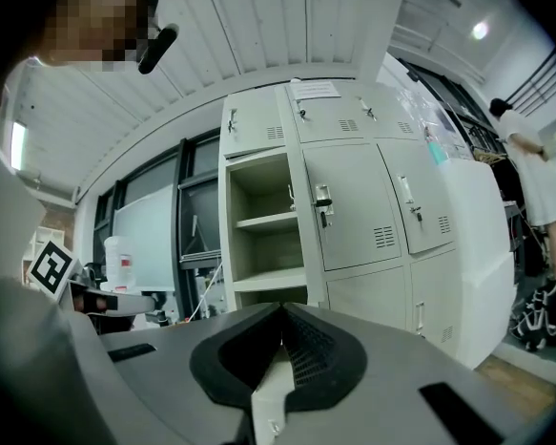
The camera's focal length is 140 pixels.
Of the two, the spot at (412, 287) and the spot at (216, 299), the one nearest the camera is the spot at (412, 287).
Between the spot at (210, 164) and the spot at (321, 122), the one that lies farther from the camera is the spot at (210, 164).
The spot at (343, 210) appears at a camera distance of 421 mm.
